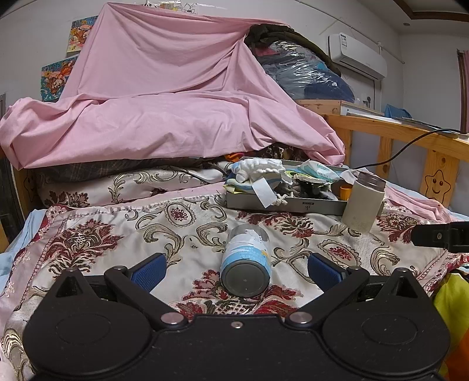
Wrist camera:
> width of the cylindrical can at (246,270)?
55 mm.
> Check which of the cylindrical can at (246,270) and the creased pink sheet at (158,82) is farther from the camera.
The creased pink sheet.
